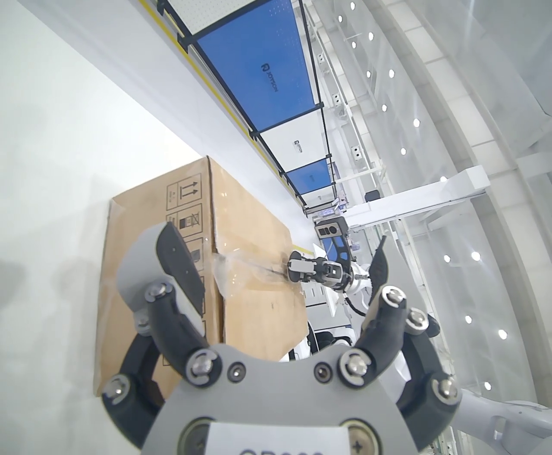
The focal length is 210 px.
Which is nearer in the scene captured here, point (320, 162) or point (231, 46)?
point (231, 46)

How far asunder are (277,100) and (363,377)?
10.069 ft

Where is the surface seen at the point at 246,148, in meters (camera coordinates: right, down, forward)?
(-0.474, -1.085, 2.797)

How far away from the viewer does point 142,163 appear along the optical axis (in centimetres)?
33.8

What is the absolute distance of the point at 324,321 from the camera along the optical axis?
2.79 m

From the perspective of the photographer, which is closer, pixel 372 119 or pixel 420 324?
pixel 420 324

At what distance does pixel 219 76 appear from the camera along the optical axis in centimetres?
217.0

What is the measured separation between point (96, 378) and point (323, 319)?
9.601ft

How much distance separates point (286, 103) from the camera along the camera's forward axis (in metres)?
2.69

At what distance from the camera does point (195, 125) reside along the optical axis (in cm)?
171.8

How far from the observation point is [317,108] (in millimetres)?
2879

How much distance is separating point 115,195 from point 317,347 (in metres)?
2.30

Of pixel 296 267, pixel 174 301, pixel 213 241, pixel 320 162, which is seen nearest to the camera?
pixel 174 301

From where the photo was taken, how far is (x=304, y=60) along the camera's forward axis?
7.218 ft

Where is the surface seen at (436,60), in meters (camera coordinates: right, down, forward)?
(3.423, -3.724, 4.193)

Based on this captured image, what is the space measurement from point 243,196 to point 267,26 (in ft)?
7.85

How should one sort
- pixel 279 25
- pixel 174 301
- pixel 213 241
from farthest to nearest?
1. pixel 279 25
2. pixel 213 241
3. pixel 174 301

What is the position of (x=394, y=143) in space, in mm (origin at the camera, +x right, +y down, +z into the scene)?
(3349, -2510, 6015)

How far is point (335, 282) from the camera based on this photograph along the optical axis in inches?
15.92

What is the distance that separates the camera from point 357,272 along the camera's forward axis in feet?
1.48

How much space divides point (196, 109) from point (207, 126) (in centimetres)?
16.6

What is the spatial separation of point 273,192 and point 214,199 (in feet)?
10.93

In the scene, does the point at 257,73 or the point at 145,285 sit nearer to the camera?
the point at 145,285
